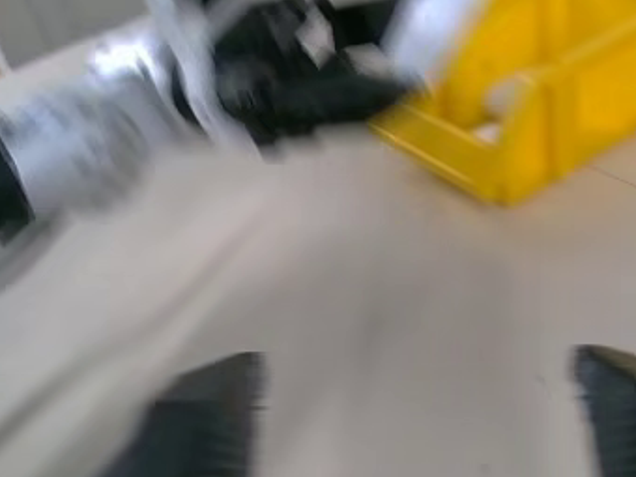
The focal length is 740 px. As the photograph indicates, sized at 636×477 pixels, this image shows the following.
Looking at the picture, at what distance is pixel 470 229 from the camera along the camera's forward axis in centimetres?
40.5

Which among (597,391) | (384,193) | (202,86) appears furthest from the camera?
(384,193)

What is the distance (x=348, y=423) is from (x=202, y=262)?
0.160 meters

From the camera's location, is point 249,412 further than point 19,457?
No

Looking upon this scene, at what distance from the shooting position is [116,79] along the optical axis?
35.1cm

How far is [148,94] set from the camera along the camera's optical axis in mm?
352

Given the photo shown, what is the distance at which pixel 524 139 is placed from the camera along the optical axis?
381 millimetres

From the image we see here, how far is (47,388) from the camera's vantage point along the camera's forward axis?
0.386m

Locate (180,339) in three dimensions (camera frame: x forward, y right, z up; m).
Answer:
(0.391, -0.071, -0.053)

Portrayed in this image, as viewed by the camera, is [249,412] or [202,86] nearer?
[249,412]

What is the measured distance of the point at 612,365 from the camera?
89 millimetres

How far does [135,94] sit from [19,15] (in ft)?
3.059

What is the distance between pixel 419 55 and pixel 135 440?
0.267 meters

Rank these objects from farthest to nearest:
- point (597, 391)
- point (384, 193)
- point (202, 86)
point (384, 193)
point (202, 86)
point (597, 391)

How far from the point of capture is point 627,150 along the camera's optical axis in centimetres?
43.0

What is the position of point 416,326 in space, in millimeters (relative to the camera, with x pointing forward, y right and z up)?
(354, 48, -43)

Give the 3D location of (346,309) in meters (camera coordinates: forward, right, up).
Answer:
(0.376, 0.015, -0.037)

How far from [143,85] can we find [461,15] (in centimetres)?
14.5

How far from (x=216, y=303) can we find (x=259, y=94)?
0.131 meters

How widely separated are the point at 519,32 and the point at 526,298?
0.703ft

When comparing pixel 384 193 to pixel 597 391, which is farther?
pixel 384 193

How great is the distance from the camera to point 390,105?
31.9cm

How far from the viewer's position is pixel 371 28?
362mm
